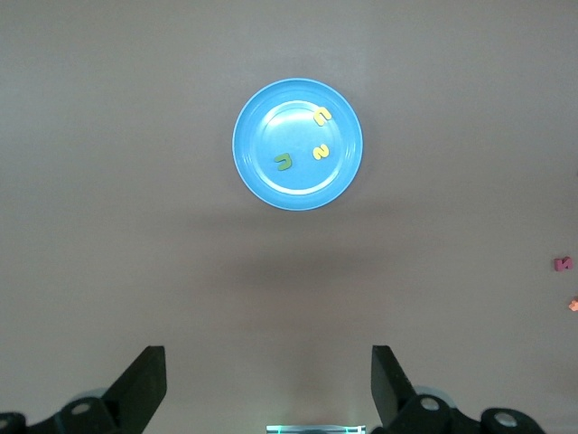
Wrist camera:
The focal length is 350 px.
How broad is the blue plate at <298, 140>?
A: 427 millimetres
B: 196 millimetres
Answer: B
